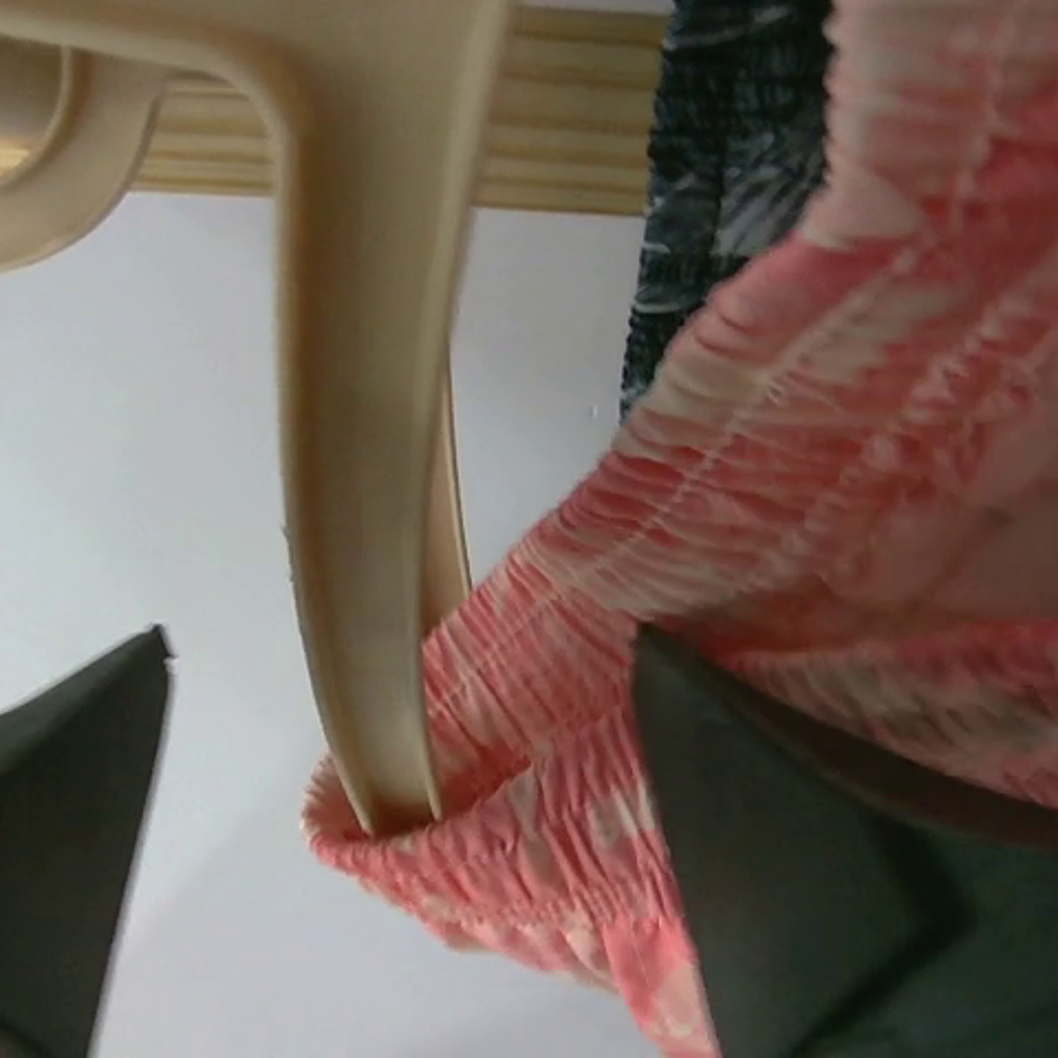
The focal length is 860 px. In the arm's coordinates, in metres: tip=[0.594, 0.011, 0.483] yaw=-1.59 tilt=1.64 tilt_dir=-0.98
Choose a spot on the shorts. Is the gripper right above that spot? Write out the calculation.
Shorts: at (858, 441)
Where the gripper would land: (507, 659)
Error right in the picture: about 0.034 m
Error up in the picture: about -0.037 m (measured in the arm's xy plane; from this camera angle, the point appears above the landing spot)
Picture right, in the arm's axes = (cos(yaw), sin(yaw)) = (cos(-1.59), sin(-1.59)) = (-0.019, -1.000)
Picture up, in the arm's axes = (-sin(yaw), cos(yaw)) = (1.000, -0.019)
Move = error right * picture right + error up * picture up = 0.034 * (-0.019, -1.000) + (-0.037) * (1.000, -0.019) = (-0.038, -0.033) m
Goal = tip + move = (0.594, 0.011) + (-0.038, -0.033) = (0.556, -0.022) m
Length of the move = sqrt((-0.038)^2 + (-0.033)^2) = 0.050 m
Lined up (within 0.02 m)? 0.050 >= 0.02, so no
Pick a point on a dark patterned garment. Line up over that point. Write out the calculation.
Dark patterned garment: at (715, 199)
Where the gripper would land: (507, 659)
Error right in the picture: about 0.080 m
Error up in the picture: about -0.012 m (measured in the arm's xy plane; from this camera angle, the point appears above the landing spot)
Picture right, in the arm's axes = (cos(yaw), sin(yaw)) = (cos(-1.59), sin(-1.59)) = (-0.019, -1.000)
Picture up, in the arm's axes = (-sin(yaw), cos(yaw)) = (1.000, -0.019)
Move = error right * picture right + error up * picture up = 0.080 * (-0.019, -1.000) + (-0.012) * (1.000, -0.019) = (-0.014, -0.080) m
Goal = tip + move = (0.594, 0.011) + (-0.014, -0.080) = (0.580, -0.069) m
Length of the move = sqrt((-0.014)^2 + (-0.080)^2) = 0.081 m
Lined up before the move (within 0.02 m)? 0.081 >= 0.02, so no
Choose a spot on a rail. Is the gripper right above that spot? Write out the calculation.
Rail: at (571, 166)
Where the gripper would land: (507, 659)
Error right in the picture: about 0.118 m
Error up in the picture: about 0.048 m
Picture right, in the arm's axes = (cos(yaw), sin(yaw)) = (cos(-1.59), sin(-1.59)) = (-0.019, -1.000)
Picture up, in the arm's axes = (-sin(yaw), cos(yaw)) = (1.000, -0.019)
Move = error right * picture right + error up * picture up = 0.118 * (-0.019, -1.000) + 0.048 * (1.000, -0.019) = (0.046, -0.119) m
Goal = tip + move = (0.594, 0.011) + (0.046, -0.119) = (0.640, -0.108) m
Length of the move = sqrt(0.046^2 + (-0.119)^2) = 0.128 m
Lined up (within 0.02 m)? 0.128 >= 0.02, so no
